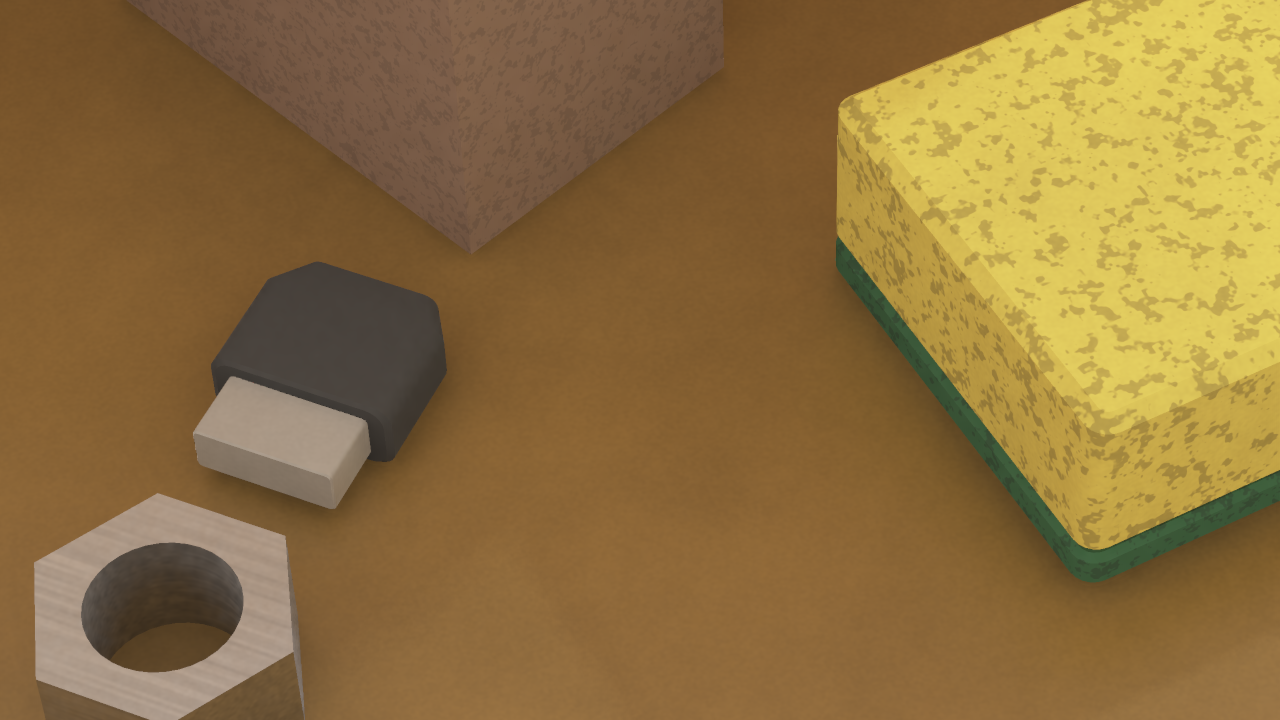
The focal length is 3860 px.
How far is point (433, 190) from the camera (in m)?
0.543
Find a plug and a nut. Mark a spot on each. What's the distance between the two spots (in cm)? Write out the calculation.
Plug: pixel (321, 381), depth ≈ 51.8 cm
Nut: pixel (158, 587), depth ≈ 50.0 cm
Difference across the image ≈ 3.3 cm
Depth difference = 51.8 - 50.0 = 1.8 cm
Straight-line distance = sqrt(difference across the image^2 + depth difference^2) = sqrt(3.3^2 + 1.8^2) = 3.8 cm
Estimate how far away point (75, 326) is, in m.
0.540
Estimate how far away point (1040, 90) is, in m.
0.519
